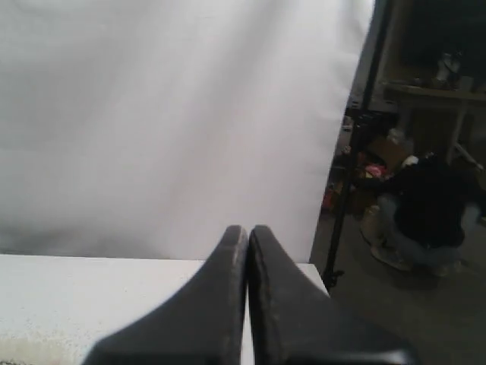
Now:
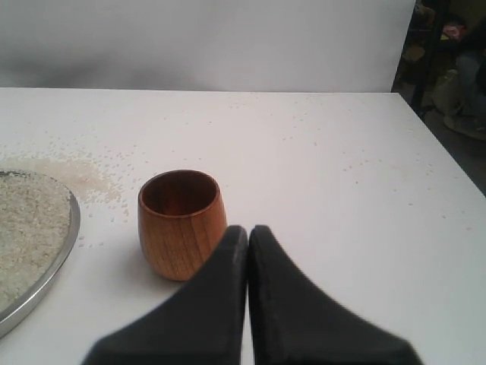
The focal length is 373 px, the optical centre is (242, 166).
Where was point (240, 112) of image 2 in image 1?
hidden
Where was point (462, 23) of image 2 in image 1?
[382, 164]
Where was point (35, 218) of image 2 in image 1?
out of view
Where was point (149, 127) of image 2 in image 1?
[112, 302]
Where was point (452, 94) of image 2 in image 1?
[376, 227]
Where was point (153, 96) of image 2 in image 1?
[116, 266]
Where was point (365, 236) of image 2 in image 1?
out of view
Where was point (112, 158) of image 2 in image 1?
[80, 337]
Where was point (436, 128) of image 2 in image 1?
[365, 258]
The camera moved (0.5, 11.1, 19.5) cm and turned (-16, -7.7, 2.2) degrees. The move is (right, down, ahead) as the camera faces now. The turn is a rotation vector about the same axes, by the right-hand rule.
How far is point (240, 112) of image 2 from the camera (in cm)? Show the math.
Match in image 1: hidden, so can't triangulate
Depth ~ 61.5 cm
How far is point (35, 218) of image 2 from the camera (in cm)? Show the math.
Match in image 1: out of view, so can't triangulate
Depth ~ 34.6 cm
